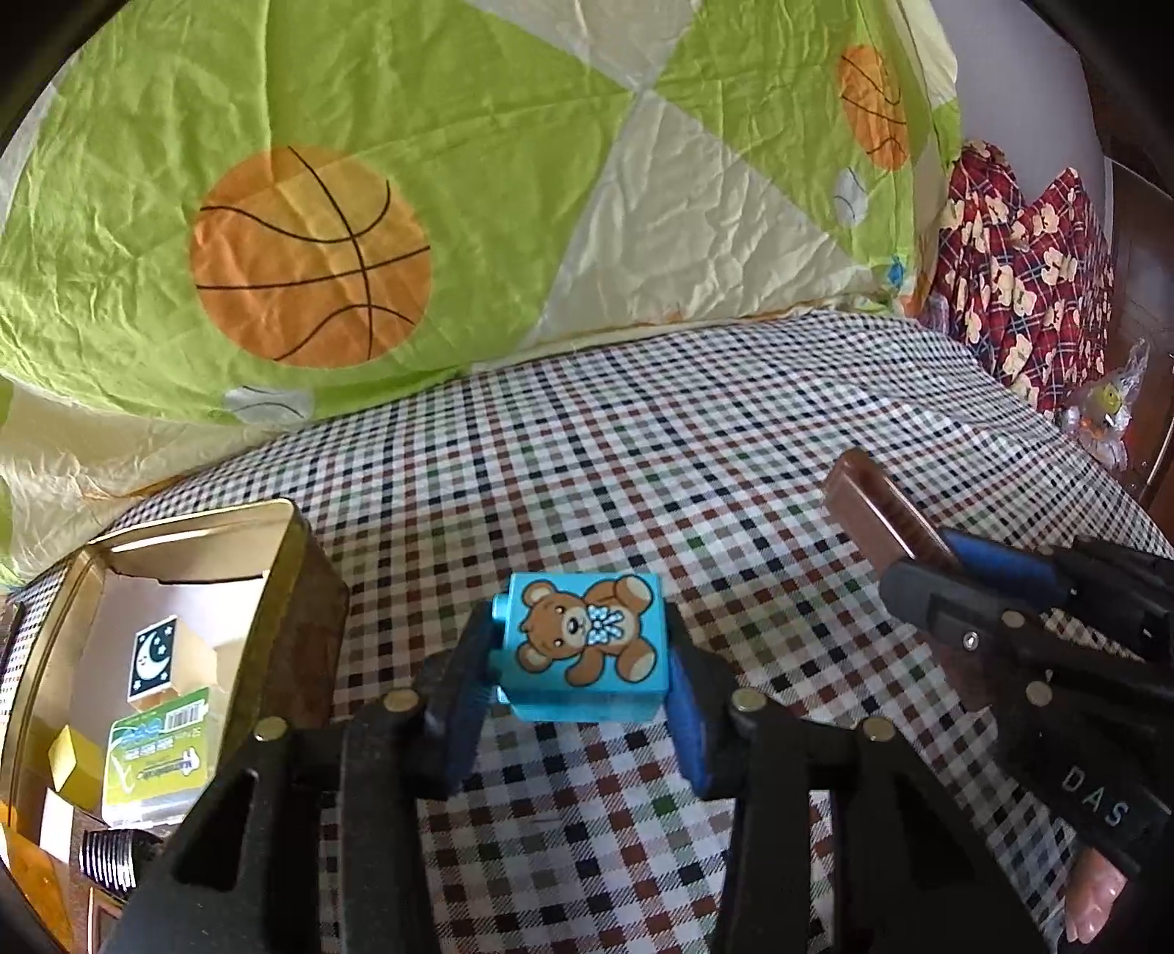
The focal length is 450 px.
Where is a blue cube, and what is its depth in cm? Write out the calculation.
Location: (585, 650)
Opposite edges: (502, 647), (666, 647)
Size in pixels = 666 − 502 = 164 px
Physical size ≈ 3.8 cm
Depth = focal length × physical size ÷ size in pixels = 450 × 3.8 ÷ 164 = 10.4 cm
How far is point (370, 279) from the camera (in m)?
0.230
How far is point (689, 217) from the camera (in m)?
0.284
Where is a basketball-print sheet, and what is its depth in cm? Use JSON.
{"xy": [266, 216], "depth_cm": 17.5}
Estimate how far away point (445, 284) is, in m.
0.253
